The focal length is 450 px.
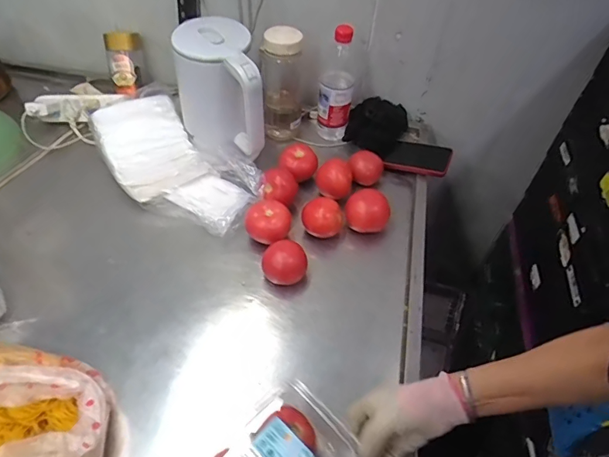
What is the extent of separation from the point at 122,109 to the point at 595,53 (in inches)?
32.28

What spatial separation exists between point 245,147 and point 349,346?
1.278ft

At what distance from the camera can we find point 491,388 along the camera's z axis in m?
0.463

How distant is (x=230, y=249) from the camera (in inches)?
29.42

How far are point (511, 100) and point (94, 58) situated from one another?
0.934 metres

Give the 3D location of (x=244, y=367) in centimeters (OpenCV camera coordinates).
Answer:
(-8.2, 19.1, 61.0)

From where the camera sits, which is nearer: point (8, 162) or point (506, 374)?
point (506, 374)

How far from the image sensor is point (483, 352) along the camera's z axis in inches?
43.01

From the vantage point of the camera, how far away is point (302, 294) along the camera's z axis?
0.690 m

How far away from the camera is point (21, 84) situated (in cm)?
105.1

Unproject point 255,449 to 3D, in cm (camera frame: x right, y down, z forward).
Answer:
(-5.3, 23.6, 47.5)

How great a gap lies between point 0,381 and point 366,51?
863 mm

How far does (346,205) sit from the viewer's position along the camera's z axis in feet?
2.467

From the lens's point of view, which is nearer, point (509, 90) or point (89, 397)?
point (89, 397)

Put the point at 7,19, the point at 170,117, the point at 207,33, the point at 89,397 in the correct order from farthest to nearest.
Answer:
1. the point at 7,19
2. the point at 170,117
3. the point at 207,33
4. the point at 89,397

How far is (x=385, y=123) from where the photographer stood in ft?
2.921

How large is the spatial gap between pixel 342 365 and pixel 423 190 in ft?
1.194

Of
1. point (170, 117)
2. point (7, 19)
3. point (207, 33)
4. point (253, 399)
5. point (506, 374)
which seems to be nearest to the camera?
point (506, 374)

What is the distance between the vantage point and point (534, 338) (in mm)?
849

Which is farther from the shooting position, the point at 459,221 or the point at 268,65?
the point at 459,221

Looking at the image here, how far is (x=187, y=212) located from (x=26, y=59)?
2.158 ft

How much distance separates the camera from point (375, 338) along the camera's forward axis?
64.4 cm

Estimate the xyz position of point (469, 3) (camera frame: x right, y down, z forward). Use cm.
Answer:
(22.7, -31.0, 61.4)
